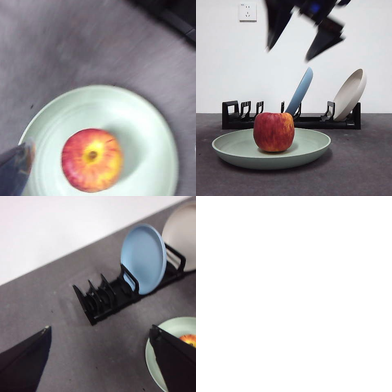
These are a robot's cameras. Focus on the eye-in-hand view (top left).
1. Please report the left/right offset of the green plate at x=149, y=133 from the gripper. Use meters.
About 0.043 metres right, I think.
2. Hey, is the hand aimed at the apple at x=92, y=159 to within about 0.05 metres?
no
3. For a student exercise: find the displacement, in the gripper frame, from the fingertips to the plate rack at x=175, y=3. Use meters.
The move is 0.088 metres right, 0.081 metres up and 0.264 metres forward.
